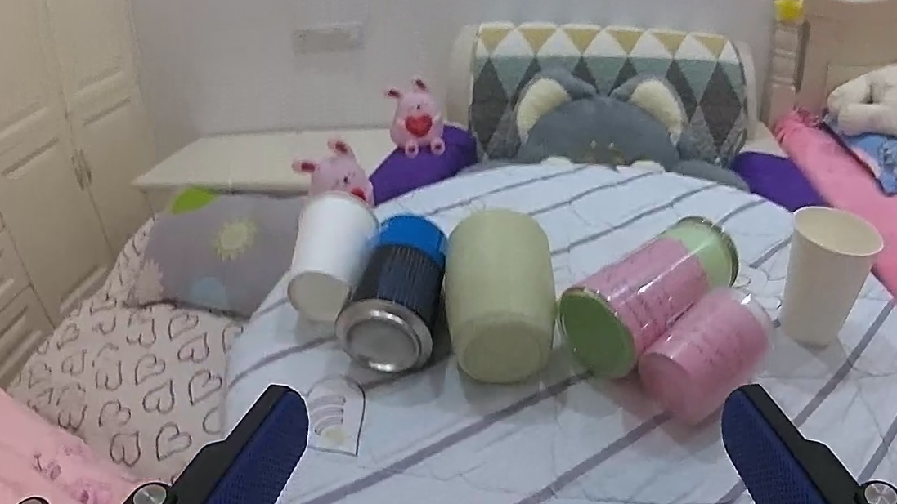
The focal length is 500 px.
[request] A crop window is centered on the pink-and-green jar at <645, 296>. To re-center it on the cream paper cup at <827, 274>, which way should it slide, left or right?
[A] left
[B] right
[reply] [B] right
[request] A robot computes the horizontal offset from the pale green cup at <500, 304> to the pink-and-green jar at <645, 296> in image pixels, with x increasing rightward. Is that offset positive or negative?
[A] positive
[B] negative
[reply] [A] positive
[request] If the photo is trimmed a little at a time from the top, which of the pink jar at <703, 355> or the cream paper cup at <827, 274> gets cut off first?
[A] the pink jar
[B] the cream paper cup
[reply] [B] the cream paper cup
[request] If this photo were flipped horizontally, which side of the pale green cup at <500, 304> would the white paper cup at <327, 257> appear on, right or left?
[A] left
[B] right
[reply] [B] right
